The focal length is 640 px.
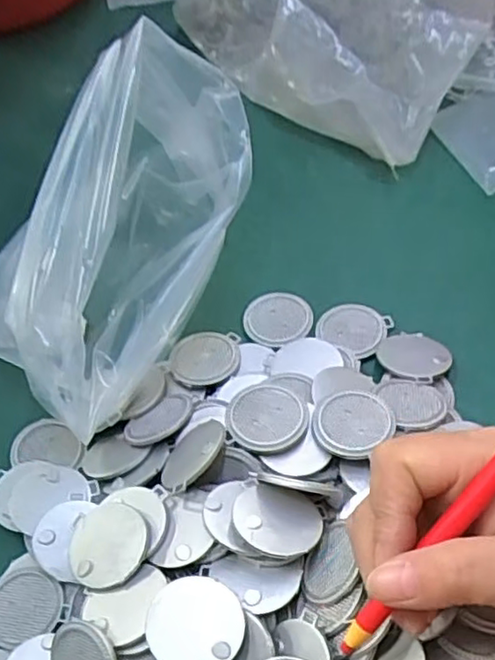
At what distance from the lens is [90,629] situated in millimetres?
253

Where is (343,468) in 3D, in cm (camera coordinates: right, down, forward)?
(4.8, 7.1, 31.2)

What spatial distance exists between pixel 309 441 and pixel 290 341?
8.7 cm

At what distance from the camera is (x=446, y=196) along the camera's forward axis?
460 mm

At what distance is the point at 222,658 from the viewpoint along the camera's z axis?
23.8cm

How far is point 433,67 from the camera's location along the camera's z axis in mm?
485

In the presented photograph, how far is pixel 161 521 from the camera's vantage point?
11.41 inches

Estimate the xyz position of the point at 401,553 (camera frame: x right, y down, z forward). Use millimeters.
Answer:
(52, 76, 204)

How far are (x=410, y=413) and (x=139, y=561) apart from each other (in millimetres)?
154

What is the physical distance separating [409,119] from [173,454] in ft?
0.947

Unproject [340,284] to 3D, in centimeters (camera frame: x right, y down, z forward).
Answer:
(5.7, -2.1, 41.2)

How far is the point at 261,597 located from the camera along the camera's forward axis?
261 millimetres

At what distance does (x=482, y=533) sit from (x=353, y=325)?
200 mm

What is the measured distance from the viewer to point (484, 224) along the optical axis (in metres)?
0.442

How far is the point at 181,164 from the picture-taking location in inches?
15.23

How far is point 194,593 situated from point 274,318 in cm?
19.1

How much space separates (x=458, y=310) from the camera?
15.73 inches
